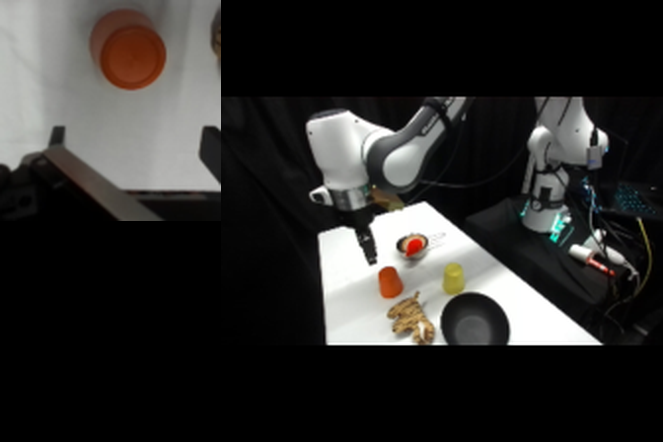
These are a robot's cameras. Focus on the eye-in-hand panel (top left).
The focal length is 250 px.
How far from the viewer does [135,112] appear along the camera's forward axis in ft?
1.090

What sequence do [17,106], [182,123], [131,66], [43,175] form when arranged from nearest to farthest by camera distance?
[43,175] → [131,66] → [17,106] → [182,123]

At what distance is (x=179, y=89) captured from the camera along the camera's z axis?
0.324 m

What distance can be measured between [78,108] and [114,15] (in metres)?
0.124

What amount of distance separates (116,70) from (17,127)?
177 millimetres

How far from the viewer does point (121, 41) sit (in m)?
0.213

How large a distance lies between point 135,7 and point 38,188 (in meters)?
0.240

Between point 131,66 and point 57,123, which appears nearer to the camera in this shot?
point 131,66

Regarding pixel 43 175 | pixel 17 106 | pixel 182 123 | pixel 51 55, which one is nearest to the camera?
pixel 43 175

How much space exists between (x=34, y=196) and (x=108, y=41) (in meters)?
0.151

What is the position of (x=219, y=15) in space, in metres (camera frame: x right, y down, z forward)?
(0.121, -0.106, 0.293)

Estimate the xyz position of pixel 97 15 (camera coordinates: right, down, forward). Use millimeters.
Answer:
(-14, -107, 283)

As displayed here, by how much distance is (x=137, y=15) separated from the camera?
0.256 meters

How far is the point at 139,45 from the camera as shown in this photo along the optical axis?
0.216 m

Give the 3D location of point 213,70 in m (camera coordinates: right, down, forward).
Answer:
(0.122, -0.048, 0.317)

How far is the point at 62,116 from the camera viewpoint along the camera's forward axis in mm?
328

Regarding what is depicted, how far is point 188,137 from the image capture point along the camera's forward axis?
35.1 cm

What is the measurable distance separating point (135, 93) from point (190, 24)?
0.100m

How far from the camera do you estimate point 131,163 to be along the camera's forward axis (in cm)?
36.2

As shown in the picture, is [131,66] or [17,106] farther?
[17,106]

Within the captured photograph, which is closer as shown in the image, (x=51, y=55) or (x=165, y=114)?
(x=51, y=55)

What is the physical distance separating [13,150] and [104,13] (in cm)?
21.7

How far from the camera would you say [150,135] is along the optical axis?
347mm
